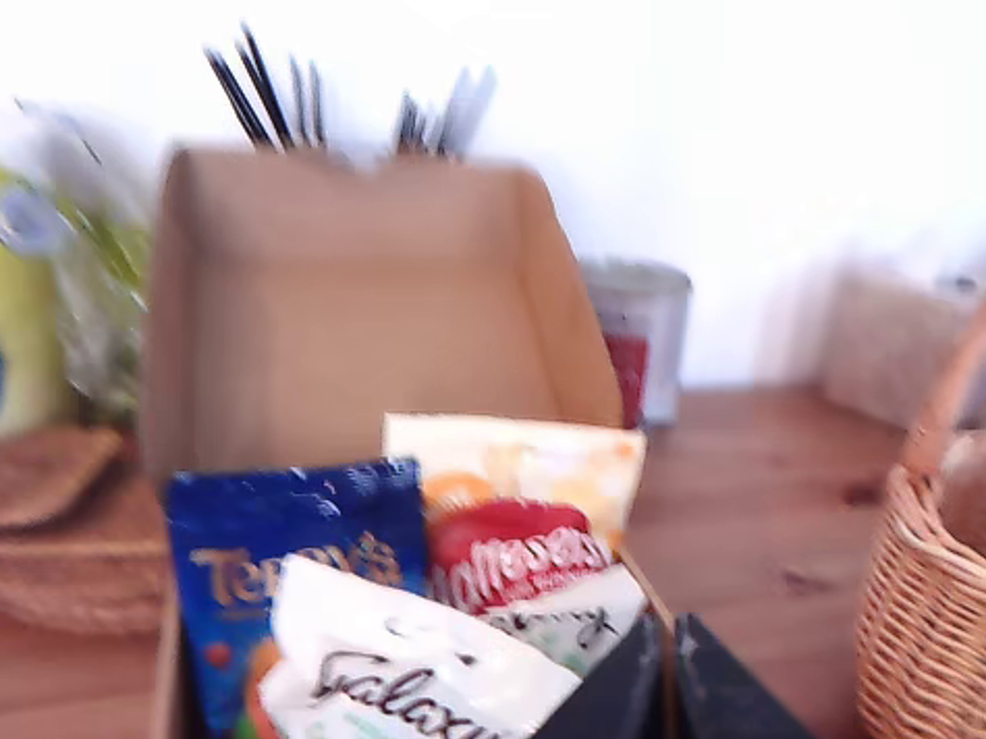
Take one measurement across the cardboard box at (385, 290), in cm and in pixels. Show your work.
True size ~ 21.2 cm
Endpoints: (148, 321), (576, 266)
Apparent size = sqrt((576 - 148)**2 + (321 - 266)**2) = 432 px
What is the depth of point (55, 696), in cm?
41.9
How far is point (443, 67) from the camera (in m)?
0.659
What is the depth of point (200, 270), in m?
0.518
